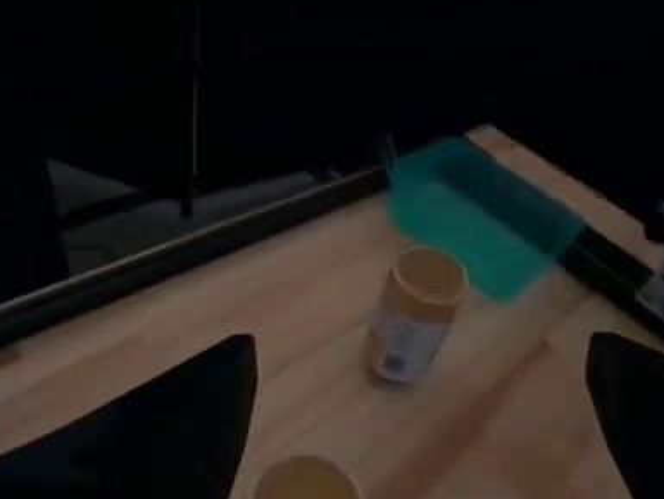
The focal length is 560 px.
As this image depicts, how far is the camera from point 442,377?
471 mm

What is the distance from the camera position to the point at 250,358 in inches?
4.09

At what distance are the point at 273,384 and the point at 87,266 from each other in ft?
4.464

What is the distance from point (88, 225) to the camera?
176.7 cm

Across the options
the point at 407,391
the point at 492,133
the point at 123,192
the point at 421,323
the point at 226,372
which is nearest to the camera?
the point at 226,372

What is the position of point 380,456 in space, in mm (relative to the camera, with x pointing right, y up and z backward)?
(36, -153, -407)

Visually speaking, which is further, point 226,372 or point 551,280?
point 551,280

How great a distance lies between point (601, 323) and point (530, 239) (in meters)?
0.124

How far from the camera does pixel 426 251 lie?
16.29 inches

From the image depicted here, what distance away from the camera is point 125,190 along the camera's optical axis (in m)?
1.910

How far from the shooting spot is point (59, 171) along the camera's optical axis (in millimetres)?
1934

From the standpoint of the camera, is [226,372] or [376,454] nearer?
[226,372]

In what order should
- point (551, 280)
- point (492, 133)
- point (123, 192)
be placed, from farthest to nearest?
1. point (123, 192)
2. point (492, 133)
3. point (551, 280)

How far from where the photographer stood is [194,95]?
64.32 inches

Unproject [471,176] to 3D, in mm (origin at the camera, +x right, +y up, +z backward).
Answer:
(169, 87, -663)

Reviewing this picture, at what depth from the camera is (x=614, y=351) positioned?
9.4 cm

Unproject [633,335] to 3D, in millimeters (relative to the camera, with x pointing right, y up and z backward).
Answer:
(312, -89, -549)

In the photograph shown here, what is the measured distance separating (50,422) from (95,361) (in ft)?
0.176

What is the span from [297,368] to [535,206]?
0.337m

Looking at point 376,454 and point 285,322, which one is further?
point 285,322

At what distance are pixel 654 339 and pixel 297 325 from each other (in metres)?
0.373

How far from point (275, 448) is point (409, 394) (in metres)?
0.119

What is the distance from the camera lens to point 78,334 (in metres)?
0.444
